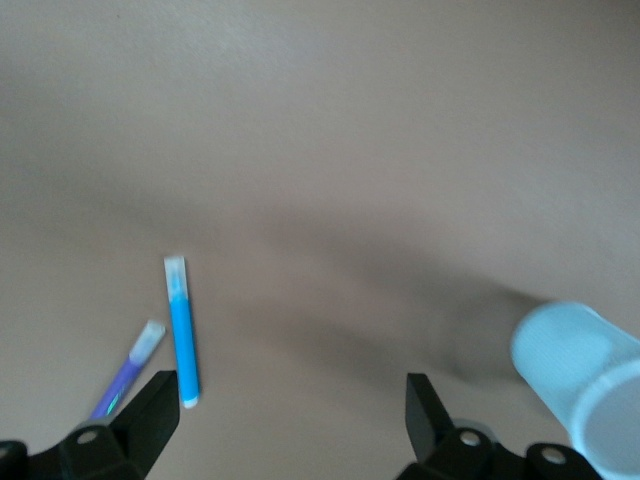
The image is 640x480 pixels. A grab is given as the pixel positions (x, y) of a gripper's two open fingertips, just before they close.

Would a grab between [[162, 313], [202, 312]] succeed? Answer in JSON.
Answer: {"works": true}

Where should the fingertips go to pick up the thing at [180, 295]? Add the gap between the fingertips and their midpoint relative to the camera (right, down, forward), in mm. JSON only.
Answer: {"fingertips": [[166, 340], [205, 342]], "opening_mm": 34, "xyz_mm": [-116, 85, 328]}

